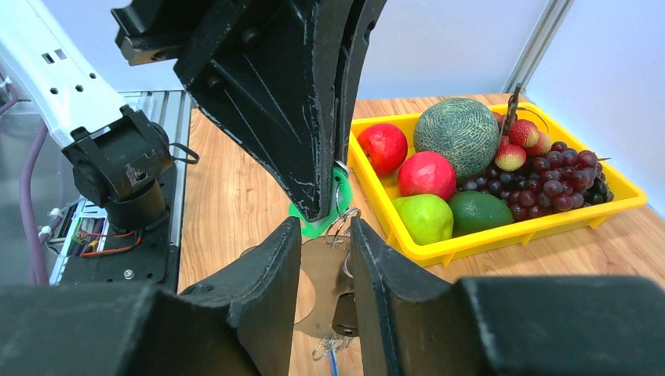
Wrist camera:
Q: In a left-right mirrored copy of the photo, which side of the green key tag seen at <312, 229> is the melon on, left or right?
A: left
Q: Would the green key tag seen at <312, 229> lead if the green key tag seen at <312, 229> and the melon got reeled in toward the camera together?
A: yes
Q: If the green key tag seen at <312, 229> and the melon traded places in a tray, with the melon moving to where the green key tag seen at <312, 229> is, which way in the image would the melon move, right or left?
A: left
Q: If the fruit tray seen at <470, 244> were shoved to the right across the picture, would it head toward the middle or the edge?
A: the edge
